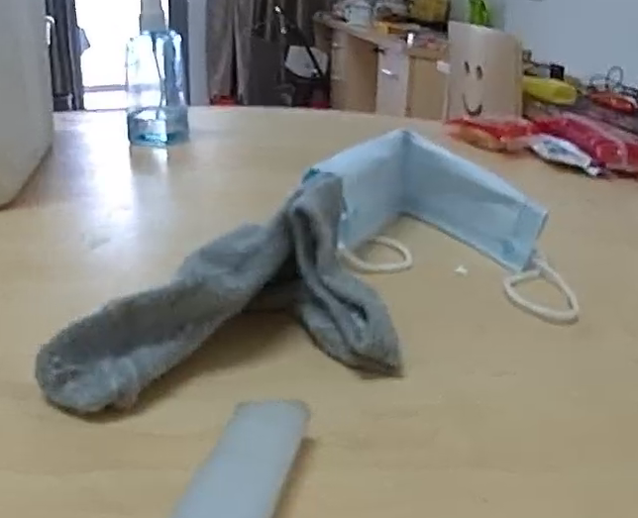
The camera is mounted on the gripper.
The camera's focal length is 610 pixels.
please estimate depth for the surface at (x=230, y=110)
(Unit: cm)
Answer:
56 centimeters
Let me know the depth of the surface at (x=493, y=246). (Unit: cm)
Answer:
30 centimeters
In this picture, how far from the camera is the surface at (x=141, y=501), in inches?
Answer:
5 inches
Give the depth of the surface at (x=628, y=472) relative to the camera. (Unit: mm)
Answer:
170 millimeters
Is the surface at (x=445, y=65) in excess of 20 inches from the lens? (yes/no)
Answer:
yes
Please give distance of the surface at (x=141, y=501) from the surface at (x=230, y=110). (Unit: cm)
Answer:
47 centimeters
